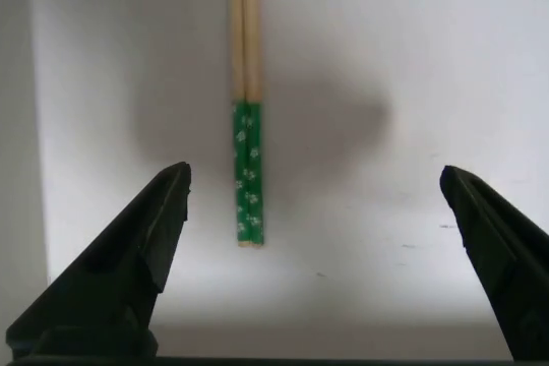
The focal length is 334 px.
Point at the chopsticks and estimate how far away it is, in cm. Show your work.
Location: (246, 153)
Opposite edges: (233, 123), (262, 122)
Apparent span = √((262 − 233)² + (123 − 122)²) = 29 px
True span ≈ 1.4 cm
Depth = focal length × true span / apparent span = 334 × 1.4 / 29 = 16.1 cm
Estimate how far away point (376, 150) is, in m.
0.181
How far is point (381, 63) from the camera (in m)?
0.173
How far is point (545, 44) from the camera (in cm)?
17.7
